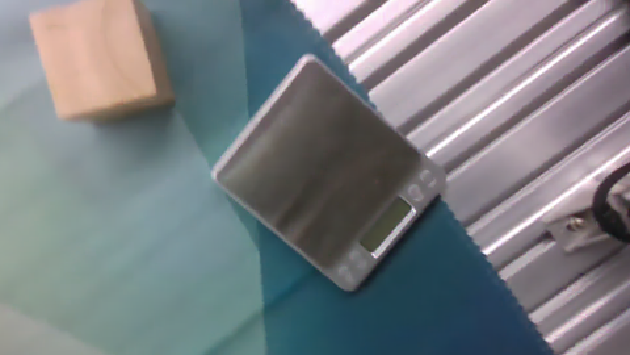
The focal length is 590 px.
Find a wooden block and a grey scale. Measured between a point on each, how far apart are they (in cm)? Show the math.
Wooden block: at (100, 55), depth ~ 33.8 cm
Grey scale: at (330, 171), depth ~ 39.1 cm
Gap across the image ~ 14.8 cm
Depth gap = 39.1 - 33.8 = 5.3 cm
Distance = sqrt(gap across the image**2 + depth gap**2) = sqrt(14.8**2 + 5.3**2) = 15.7 cm
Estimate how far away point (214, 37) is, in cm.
39.1
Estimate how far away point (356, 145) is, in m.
0.388
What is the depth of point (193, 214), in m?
0.408
